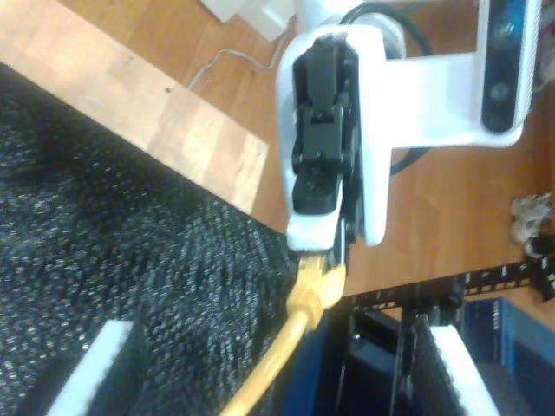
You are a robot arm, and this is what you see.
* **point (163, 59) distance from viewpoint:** 1.98 meters
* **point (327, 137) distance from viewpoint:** 0.28 meters
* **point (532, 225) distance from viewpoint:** 3.77 meters
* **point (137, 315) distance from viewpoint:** 0.56 meters
